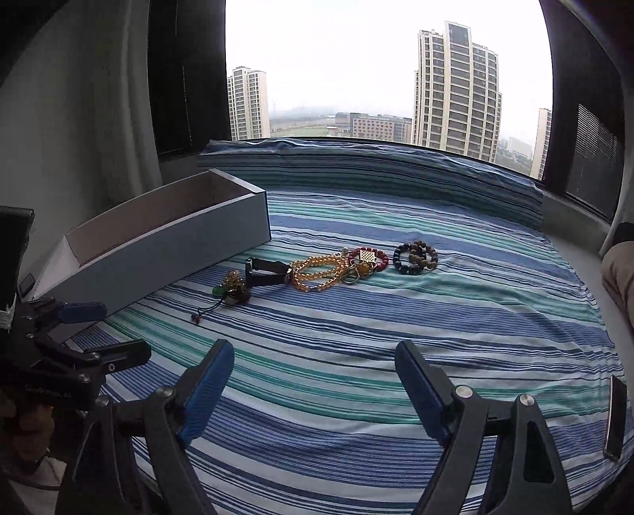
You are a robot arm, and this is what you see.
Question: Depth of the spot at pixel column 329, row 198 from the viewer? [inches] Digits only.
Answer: 23.8

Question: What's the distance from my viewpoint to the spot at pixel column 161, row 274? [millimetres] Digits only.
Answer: 334

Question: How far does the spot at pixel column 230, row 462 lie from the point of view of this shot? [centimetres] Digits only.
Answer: 15.8

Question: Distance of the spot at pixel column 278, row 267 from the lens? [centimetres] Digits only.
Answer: 35.1

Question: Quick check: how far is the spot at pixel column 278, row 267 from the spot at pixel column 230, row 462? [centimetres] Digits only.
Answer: 26.2

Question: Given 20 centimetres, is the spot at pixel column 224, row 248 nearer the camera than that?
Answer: no

